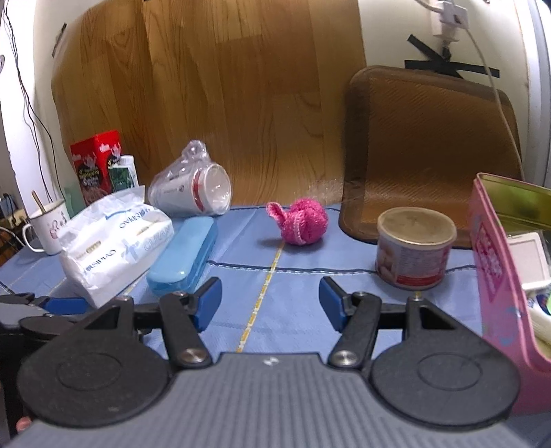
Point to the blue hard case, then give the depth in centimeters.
column 184, row 257, 26 centimeters
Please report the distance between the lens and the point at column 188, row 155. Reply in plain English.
I'd say 47 centimeters.
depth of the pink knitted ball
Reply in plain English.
The depth is 30 centimeters.
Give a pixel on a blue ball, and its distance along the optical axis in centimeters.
I don't see a blue ball.
